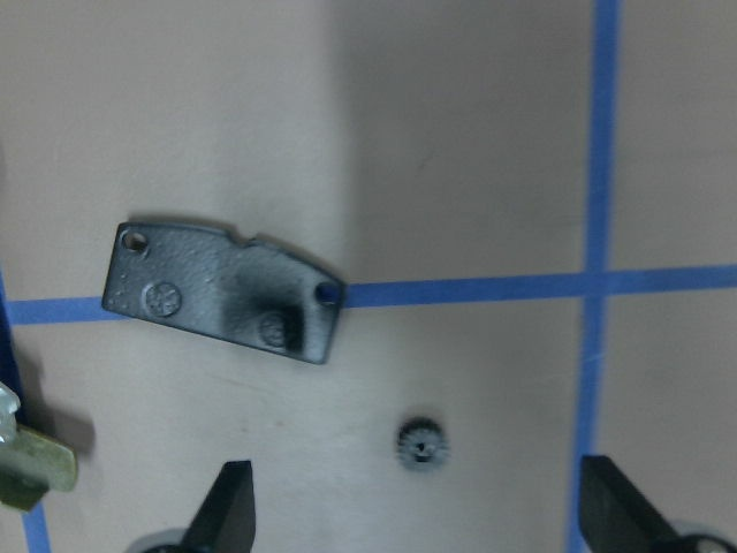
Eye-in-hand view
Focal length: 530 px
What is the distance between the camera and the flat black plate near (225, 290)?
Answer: Approx. 8.1 inches
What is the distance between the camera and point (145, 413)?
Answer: Approx. 8.8 inches
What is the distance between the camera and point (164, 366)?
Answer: Approx. 8.7 inches
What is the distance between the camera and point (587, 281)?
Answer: Approx. 8.7 inches
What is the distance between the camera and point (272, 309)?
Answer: Approx. 8.1 inches
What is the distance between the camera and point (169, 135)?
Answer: Approx. 8.0 inches
